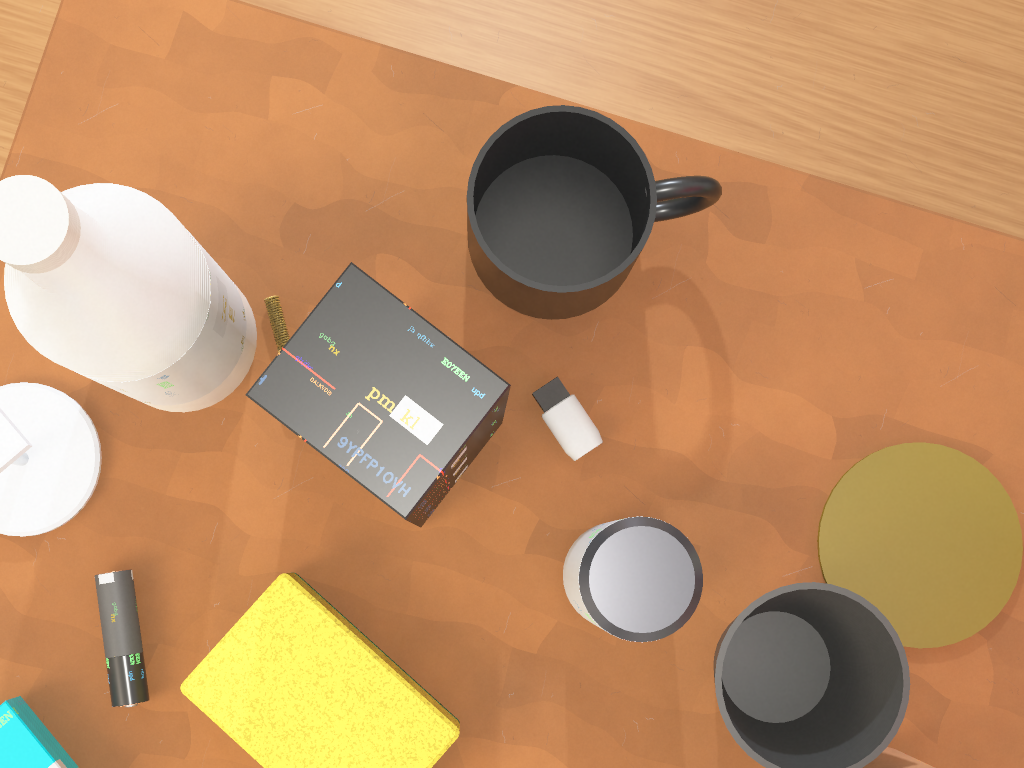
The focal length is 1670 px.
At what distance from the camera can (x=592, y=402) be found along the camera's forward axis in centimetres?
84.8

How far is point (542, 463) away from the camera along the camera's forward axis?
0.845 metres

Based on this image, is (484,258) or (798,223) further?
(798,223)

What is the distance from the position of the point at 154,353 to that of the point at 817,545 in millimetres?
361

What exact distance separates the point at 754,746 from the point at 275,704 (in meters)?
0.224

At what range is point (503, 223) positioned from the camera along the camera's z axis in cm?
85.2

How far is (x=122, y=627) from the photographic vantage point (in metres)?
0.814

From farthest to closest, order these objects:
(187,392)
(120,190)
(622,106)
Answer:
(622,106), (187,392), (120,190)

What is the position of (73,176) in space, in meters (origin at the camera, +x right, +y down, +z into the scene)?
(-0.224, -0.106, 0.854)

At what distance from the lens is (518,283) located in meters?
0.768

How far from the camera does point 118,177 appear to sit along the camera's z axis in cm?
85.4

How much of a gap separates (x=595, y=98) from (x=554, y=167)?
819mm

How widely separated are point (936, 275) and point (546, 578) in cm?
25.3

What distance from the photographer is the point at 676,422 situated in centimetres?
84.8

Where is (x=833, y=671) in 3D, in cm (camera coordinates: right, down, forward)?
(15.9, 14.3, 82.9)

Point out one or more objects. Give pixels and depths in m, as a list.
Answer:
- coaster [923, 541]: 0.841 m
- box [383, 395]: 0.651 m

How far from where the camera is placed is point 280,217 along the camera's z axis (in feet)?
2.802

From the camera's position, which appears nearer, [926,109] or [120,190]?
[120,190]
